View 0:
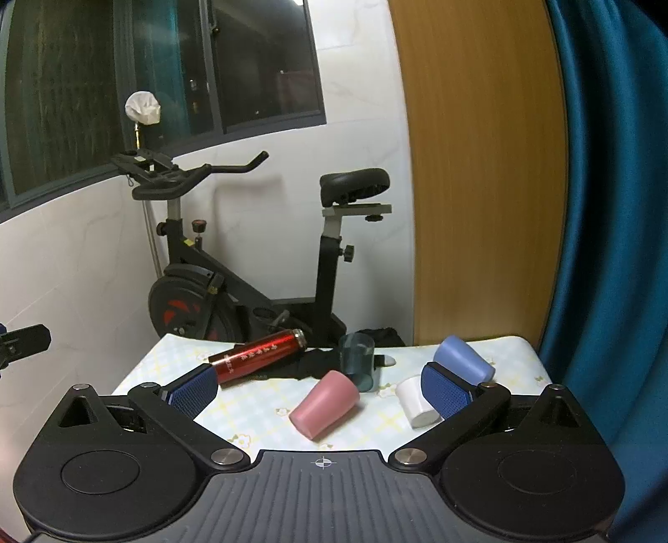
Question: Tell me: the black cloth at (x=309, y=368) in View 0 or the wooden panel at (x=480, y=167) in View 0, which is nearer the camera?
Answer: The wooden panel.

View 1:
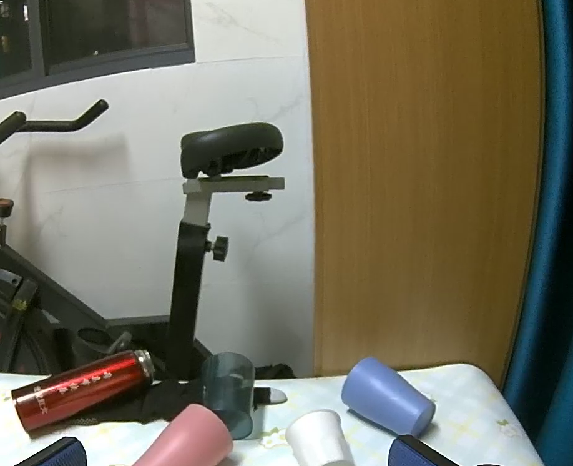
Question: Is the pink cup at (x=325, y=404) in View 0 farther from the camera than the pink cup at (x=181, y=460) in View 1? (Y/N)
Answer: Y.

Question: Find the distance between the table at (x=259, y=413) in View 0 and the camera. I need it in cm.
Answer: 51.7 centimeters.

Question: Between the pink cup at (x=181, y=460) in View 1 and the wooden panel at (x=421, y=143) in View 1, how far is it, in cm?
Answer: 41.3 centimeters.

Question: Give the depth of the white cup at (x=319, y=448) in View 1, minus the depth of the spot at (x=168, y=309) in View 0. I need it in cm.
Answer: -67.6 centimeters.

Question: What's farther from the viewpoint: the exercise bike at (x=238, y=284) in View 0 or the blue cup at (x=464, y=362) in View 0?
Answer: The exercise bike.

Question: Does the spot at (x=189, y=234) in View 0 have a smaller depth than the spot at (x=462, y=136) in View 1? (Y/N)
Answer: N.

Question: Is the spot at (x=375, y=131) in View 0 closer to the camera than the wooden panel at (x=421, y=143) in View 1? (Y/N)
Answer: N.

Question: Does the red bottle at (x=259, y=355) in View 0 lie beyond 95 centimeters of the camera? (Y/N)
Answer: N.

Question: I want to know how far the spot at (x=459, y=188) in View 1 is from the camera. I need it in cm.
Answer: 52.5 centimeters.

